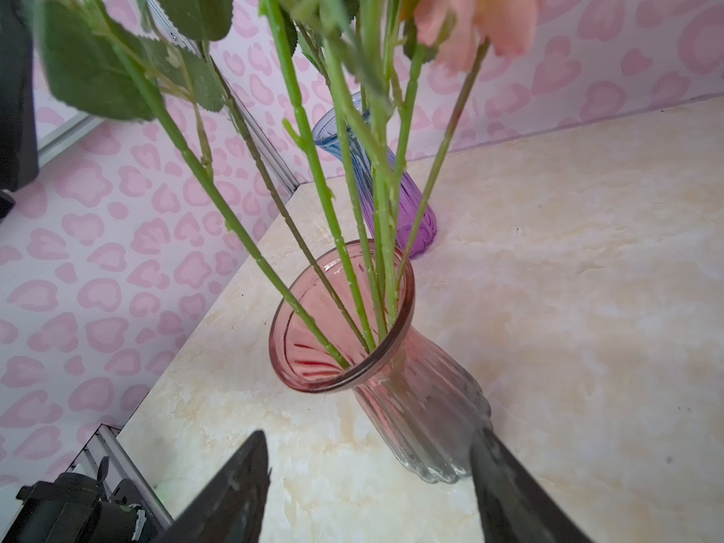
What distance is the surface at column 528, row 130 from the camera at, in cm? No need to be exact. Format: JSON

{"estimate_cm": 55}

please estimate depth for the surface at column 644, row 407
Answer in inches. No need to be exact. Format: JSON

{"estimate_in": 10}

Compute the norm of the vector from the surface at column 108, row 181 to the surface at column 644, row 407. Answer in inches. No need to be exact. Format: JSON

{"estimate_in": 36}

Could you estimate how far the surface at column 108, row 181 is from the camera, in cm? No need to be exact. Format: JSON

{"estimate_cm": 65}

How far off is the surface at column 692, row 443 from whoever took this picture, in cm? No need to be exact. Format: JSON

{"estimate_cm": 22}

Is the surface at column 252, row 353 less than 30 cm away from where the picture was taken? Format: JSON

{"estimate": false}

